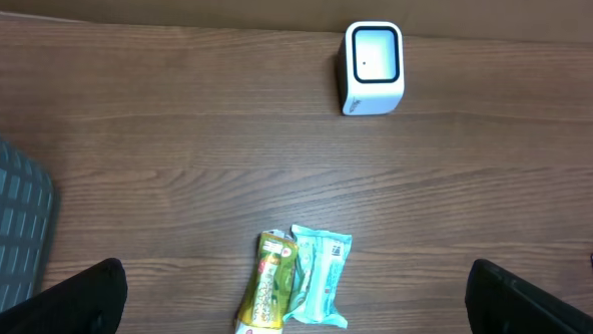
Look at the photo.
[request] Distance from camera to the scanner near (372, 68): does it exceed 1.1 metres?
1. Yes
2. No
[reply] 2
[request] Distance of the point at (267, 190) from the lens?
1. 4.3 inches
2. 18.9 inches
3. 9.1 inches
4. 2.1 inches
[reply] 2
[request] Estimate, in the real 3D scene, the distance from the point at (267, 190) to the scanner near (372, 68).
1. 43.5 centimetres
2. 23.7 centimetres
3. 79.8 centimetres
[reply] 2
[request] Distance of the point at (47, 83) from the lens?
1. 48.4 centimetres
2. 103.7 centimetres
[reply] 1
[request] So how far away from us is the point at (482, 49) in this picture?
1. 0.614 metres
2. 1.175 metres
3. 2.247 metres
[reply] 1
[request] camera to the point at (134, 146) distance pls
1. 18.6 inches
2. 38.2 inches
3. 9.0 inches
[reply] 1
